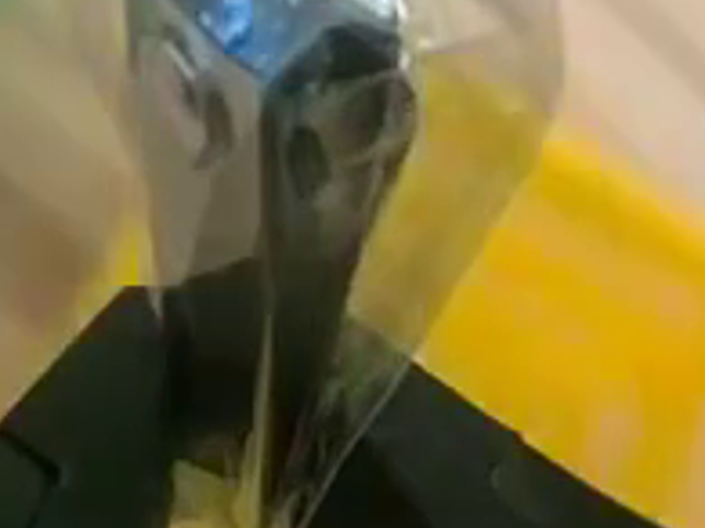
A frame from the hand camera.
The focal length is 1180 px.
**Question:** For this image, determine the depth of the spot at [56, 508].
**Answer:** 0.065m.

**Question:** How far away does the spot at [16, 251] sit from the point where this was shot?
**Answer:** 0.210m.

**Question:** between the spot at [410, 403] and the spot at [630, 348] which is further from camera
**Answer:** The spot at [630, 348].

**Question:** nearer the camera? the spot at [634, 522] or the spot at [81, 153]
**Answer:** The spot at [634, 522].

